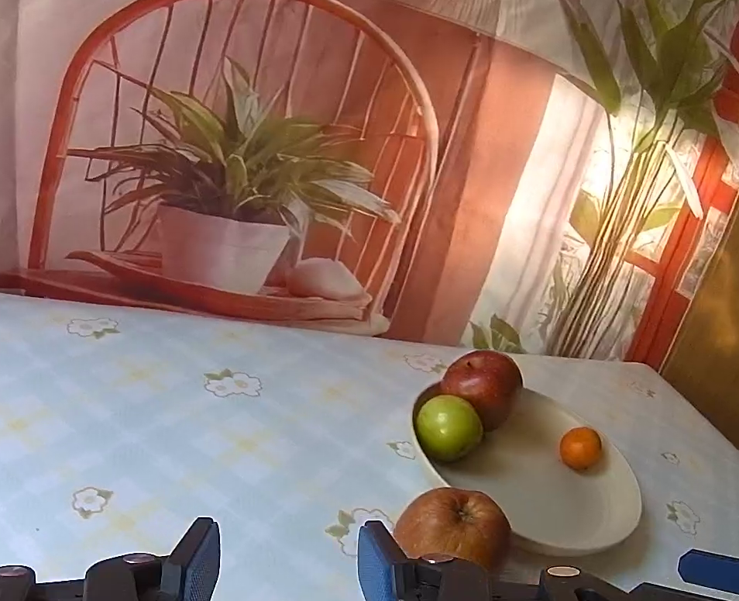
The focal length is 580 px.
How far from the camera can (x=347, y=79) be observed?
559 millimetres

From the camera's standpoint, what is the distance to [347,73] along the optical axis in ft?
1.823

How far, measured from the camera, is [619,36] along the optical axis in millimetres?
613

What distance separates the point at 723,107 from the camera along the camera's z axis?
26.94 inches

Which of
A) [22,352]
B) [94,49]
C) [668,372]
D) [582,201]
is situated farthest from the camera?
[668,372]

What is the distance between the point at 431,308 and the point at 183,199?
0.325m

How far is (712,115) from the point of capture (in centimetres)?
68.8

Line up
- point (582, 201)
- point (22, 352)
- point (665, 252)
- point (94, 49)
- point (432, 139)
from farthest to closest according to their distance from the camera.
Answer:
point (665, 252)
point (582, 201)
point (432, 139)
point (94, 49)
point (22, 352)

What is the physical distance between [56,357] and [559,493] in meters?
0.398

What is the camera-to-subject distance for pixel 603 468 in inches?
17.30

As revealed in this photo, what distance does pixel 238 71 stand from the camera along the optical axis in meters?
0.530

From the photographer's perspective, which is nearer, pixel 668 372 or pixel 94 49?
pixel 94 49

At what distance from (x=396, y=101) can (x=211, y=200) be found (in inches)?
8.61

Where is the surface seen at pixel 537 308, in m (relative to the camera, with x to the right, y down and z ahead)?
(0.227, 0.005, 0.763)

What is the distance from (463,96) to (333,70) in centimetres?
14.5

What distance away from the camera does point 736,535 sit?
42.5 cm

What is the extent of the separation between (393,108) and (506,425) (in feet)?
1.103

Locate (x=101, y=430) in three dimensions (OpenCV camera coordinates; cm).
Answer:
(-17.0, 8.0, 33.4)

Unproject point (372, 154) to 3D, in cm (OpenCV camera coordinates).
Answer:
(0.6, -15.5, 60.3)

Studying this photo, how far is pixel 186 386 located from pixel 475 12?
475 millimetres

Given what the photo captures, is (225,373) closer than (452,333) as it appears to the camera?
Yes

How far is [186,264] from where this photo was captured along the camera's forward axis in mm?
604

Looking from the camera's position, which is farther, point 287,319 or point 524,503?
point 287,319
